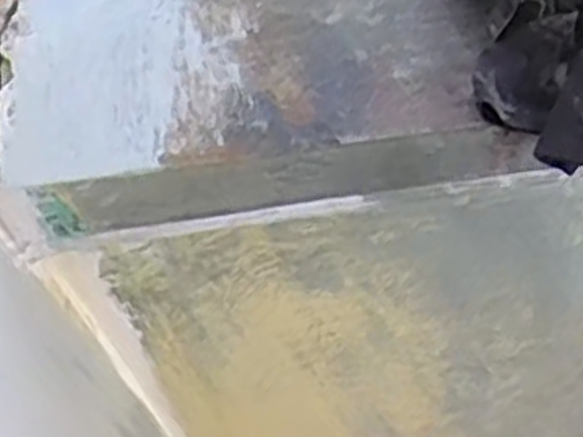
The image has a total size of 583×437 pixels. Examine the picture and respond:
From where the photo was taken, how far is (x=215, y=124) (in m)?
0.732

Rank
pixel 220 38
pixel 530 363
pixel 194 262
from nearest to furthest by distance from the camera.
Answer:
pixel 220 38
pixel 194 262
pixel 530 363

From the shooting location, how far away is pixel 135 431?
104.6cm

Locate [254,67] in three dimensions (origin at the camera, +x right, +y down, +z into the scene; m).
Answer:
(-0.029, -0.119, 0.767)

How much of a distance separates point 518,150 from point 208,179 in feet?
0.772

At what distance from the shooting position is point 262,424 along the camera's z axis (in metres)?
1.215

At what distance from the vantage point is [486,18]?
713 mm

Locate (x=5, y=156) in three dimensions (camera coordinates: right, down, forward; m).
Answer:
(-0.214, -0.045, 0.743)

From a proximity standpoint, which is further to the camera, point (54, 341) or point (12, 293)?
point (54, 341)

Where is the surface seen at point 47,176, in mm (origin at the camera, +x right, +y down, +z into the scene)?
(-180, -30, 728)

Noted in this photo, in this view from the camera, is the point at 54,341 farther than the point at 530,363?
No

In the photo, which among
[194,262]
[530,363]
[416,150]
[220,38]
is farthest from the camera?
[530,363]

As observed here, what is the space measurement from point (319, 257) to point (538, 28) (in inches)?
12.12

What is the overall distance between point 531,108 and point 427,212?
0.609 feet

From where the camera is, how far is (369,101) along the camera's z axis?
28.72 inches

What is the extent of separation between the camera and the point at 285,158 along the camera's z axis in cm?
71.8

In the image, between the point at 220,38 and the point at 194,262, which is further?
the point at 194,262

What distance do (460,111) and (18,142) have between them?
33.7 cm

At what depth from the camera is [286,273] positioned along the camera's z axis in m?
0.919

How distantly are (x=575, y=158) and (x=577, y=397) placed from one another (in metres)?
0.653

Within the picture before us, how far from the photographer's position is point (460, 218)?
86.2 cm

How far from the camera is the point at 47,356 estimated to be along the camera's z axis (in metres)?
0.821

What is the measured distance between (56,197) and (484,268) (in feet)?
1.429
